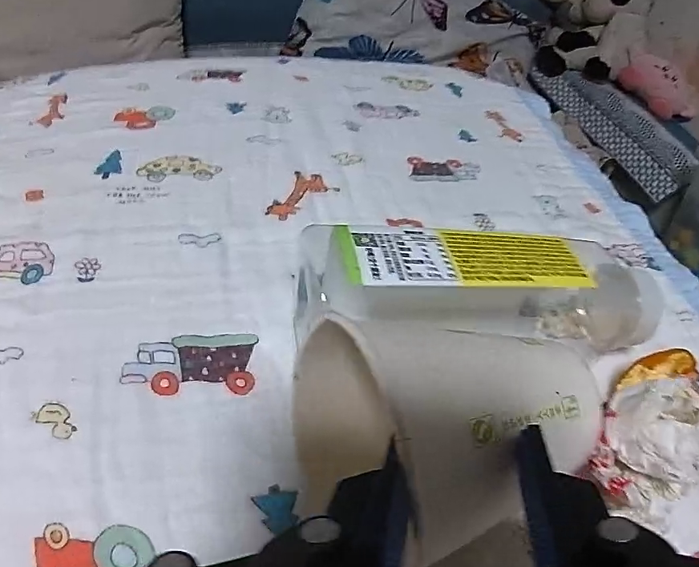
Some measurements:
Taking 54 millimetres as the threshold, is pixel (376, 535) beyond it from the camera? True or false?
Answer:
true
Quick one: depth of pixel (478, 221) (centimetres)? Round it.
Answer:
About 28 centimetres from the camera.
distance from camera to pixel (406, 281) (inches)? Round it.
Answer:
Depth: 6 inches.
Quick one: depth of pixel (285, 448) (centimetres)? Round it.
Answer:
The depth is 17 centimetres.
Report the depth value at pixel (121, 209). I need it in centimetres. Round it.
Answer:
24 centimetres from the camera.
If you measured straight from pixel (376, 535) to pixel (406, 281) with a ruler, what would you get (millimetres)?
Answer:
Best guess: 93 millimetres.
